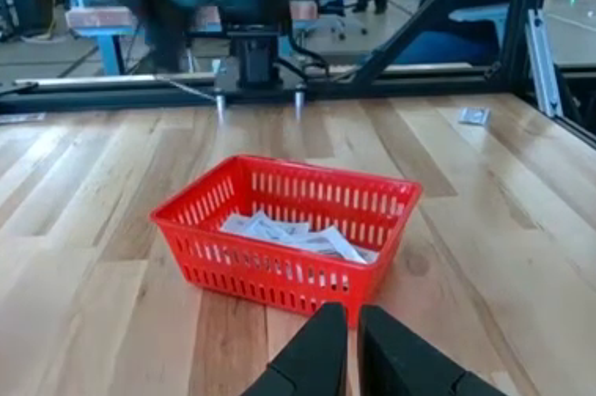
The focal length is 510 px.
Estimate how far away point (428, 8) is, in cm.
66.7
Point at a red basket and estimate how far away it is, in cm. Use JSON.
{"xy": [268, 272], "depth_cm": 30.7}
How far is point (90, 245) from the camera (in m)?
0.402
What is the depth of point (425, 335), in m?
0.305
